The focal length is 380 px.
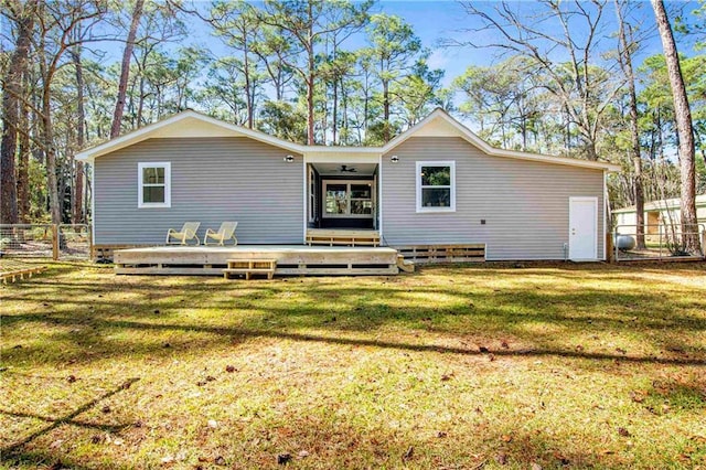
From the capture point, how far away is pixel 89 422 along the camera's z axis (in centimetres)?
242

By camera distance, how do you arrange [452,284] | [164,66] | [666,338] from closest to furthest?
[666,338], [452,284], [164,66]

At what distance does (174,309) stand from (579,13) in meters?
18.2

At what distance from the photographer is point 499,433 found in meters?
2.30

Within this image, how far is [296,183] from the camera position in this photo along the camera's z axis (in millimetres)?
10539

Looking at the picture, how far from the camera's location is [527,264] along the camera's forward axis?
33.3 ft

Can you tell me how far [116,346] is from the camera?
12.3 ft

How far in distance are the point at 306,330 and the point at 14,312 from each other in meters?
4.08

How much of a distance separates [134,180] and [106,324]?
23.9 feet

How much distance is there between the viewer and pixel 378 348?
373cm

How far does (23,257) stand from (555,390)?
1314 cm

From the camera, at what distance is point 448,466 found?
6.57ft

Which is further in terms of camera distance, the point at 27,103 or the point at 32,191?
the point at 32,191

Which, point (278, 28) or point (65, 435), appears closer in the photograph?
point (65, 435)

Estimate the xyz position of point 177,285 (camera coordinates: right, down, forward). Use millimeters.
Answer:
(-3288, 938, 7039)

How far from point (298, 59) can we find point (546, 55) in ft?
42.3

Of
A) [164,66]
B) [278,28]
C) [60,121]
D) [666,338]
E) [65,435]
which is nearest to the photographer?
[65,435]

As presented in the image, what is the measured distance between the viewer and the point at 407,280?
746 centimetres

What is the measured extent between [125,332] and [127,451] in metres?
2.43

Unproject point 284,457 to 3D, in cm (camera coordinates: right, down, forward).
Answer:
(-38, 122, 207)

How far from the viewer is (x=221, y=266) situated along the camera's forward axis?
27.3 feet

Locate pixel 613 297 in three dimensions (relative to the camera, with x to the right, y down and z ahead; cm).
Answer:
(410, 98, 592)

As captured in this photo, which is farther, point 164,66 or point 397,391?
point 164,66
